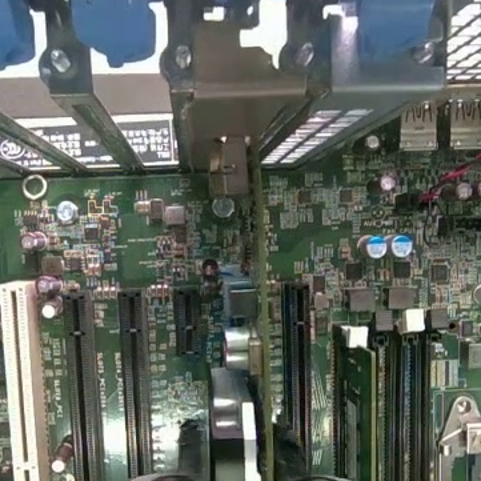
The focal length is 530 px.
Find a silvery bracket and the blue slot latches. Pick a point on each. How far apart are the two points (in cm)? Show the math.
Silvery bracket: pixel (227, 104), depth ≈ 9.4 cm
Blue slot latches: pixel (111, 11), depth ≈ 7.6 cm
Gap in the image plane ≈ 1.9 cm
Depth gap = 9.4 - 7.6 = 1.8 cm
Total distance = √(gap in the image plane² + depth gap²) = √(1.9² + 1.8²) = 2.6 cm
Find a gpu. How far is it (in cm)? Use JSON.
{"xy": [237, 477], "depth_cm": 12.8}
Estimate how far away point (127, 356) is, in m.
0.201
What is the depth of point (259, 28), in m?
0.087
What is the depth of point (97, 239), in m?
0.197
